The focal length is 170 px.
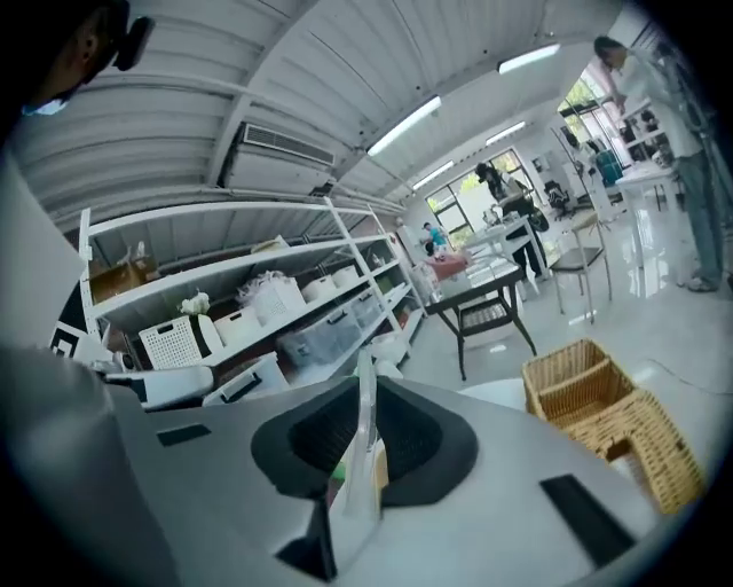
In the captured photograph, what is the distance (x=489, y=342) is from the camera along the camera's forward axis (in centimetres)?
129.6

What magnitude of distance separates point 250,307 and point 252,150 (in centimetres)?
153.5

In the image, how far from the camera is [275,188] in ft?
5.99

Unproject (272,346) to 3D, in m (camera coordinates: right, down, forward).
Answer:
(-0.835, 0.467, 1.344)

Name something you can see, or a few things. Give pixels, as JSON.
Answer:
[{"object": "wicker basket", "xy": [607, 425]}]

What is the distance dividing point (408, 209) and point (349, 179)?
240.7cm

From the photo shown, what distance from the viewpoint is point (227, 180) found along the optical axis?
4.267 feet

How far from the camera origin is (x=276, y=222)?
4.698 ft

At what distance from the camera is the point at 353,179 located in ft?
10.07

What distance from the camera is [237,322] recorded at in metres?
0.80

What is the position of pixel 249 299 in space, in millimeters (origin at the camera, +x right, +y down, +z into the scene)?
(-760, 46, 972)

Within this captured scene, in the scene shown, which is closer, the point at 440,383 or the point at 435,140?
the point at 440,383

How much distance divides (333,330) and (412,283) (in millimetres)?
1977

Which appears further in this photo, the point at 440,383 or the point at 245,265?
the point at 440,383

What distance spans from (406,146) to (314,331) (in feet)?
11.77

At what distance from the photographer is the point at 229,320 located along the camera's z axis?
763 millimetres

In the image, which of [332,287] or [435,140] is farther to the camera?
[435,140]

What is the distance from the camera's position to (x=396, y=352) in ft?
4.87
